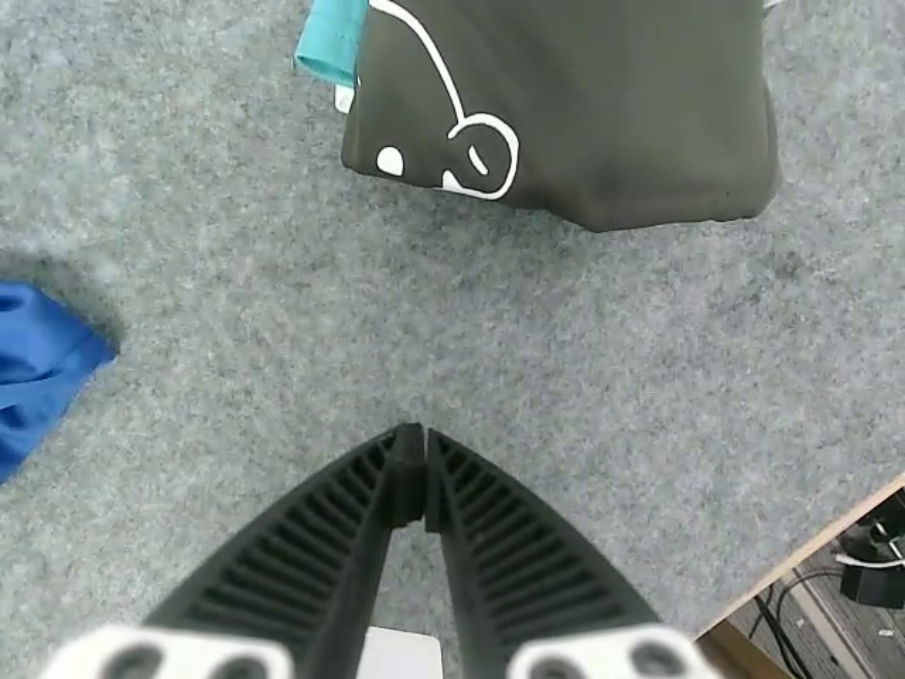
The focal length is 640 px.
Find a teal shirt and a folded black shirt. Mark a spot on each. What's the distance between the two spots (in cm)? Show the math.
Teal shirt: pixel (327, 36), depth ≈ 22.8 cm
Folded black shirt: pixel (566, 101), depth ≈ 20.9 cm
Gap in the image plane ≈ 8.7 cm
Depth gap = 22.8 - 20.9 = 1.9 cm
Total distance = √(gap in the image plane² + depth gap²) = √(8.7² + 1.9²) = 8.9 cm
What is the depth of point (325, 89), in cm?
25.9
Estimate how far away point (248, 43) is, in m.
0.257
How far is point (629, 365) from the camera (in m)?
0.268
